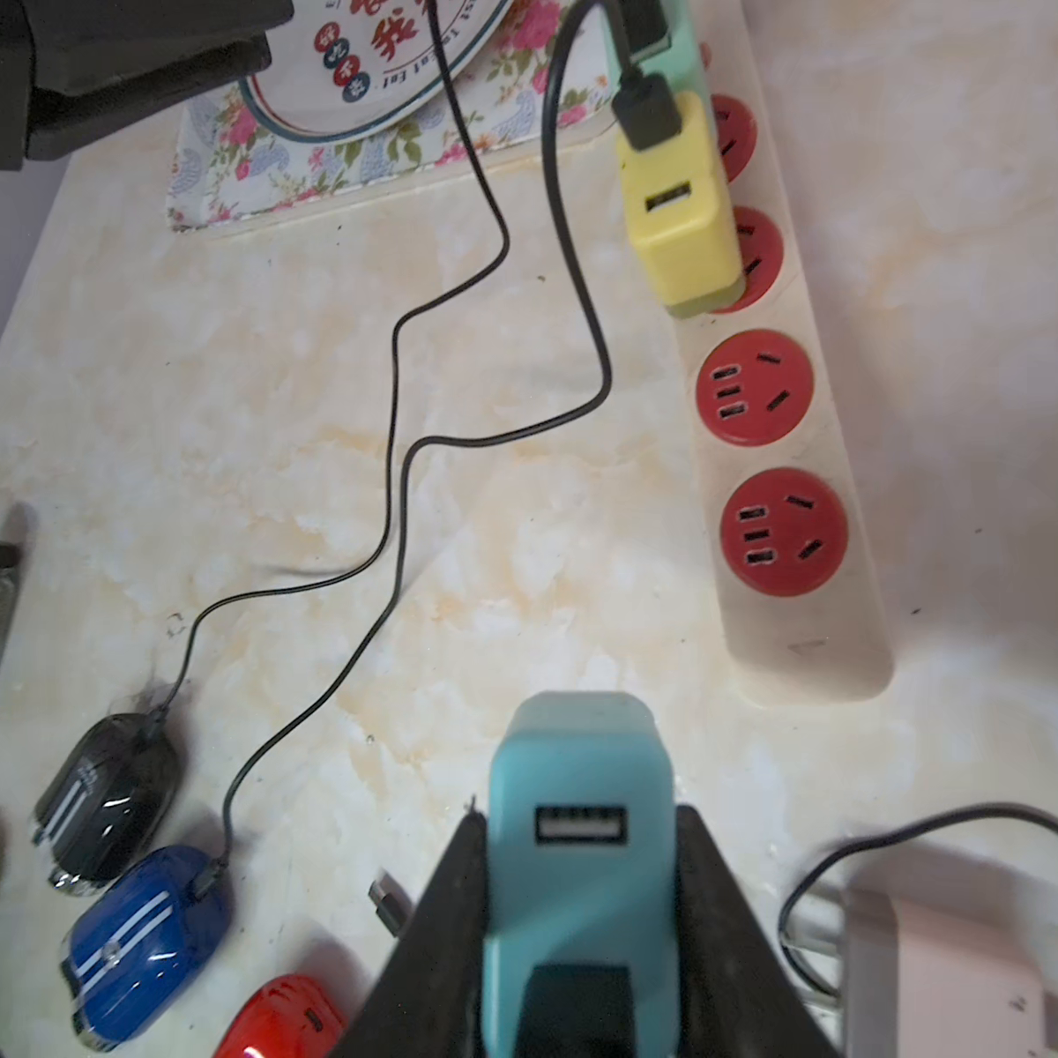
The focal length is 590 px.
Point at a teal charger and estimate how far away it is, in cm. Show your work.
Pixel: (583, 945)
Edge pixels: (488, 875), (674, 875)
Size in pixels = 674 - 488 = 186 px
Real size: about 2.5 cm
Distance from the camera = focal length * real size / size in pixels = 590 * 2.5 / 186 = 7.9 cm
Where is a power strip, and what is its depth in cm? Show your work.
Pixel: (794, 567)
Edge pixels: (686, 368), (819, 341)
Size in pixels = sqrt((819 - 686)^2 + (368 - 341)^2) = 136 px
Real size: about 4.3 cm
Distance from the camera = focal length * real size / size in pixels = 590 * 4.3 / 136 = 18.7 cm
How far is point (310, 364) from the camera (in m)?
0.317
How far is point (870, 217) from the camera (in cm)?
22.0
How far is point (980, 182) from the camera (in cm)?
20.9
